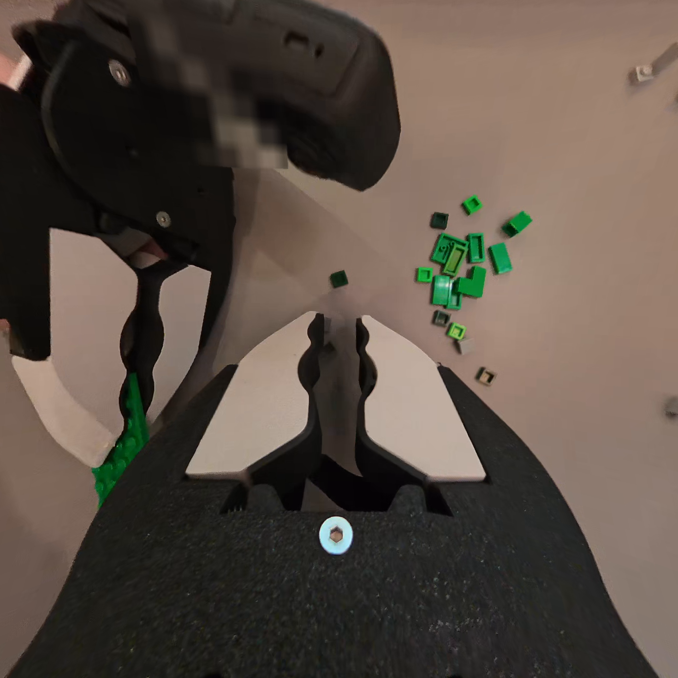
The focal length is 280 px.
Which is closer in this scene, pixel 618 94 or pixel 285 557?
pixel 285 557

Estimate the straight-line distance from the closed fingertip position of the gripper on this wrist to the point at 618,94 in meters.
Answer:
0.201

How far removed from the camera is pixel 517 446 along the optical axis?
0.227 ft

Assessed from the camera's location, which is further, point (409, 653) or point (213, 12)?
point (213, 12)

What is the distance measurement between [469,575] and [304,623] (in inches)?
1.03

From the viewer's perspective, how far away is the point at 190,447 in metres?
0.068

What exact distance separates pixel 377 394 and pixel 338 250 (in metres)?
0.102

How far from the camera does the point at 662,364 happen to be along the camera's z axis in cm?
15.4

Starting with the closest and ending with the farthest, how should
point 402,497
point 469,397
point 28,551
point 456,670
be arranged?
point 456,670 < point 402,497 < point 469,397 < point 28,551

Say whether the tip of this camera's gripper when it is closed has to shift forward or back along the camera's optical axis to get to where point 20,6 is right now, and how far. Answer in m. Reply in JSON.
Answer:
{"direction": "forward", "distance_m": 0.025}

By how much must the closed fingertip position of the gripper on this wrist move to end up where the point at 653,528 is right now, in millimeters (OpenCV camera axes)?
(167, 110, 8)

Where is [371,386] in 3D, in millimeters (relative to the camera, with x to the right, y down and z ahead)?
(10, 15, 89)

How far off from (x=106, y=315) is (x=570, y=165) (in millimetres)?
235

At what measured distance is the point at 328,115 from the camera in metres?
0.069

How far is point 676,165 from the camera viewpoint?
6.15 inches

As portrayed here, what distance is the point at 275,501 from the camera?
0.187 feet

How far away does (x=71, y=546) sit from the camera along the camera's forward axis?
0.158 metres

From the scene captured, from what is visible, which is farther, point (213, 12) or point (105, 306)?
point (105, 306)

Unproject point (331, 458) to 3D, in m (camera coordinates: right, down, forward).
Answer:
(-0.004, 0.066, 0.157)

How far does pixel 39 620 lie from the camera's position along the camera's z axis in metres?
0.156

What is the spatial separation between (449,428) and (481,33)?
22.1cm

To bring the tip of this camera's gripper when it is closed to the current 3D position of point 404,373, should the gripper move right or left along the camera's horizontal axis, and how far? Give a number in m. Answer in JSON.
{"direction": "right", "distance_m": 0.021}

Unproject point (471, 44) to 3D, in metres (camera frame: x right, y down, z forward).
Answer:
(0.075, -0.167, 0.161)

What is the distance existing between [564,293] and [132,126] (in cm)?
20.7

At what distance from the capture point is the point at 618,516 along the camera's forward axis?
0.498 feet

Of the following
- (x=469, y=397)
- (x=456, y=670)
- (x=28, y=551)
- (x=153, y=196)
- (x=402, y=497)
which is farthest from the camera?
(x=28, y=551)

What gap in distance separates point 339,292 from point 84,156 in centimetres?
11.0
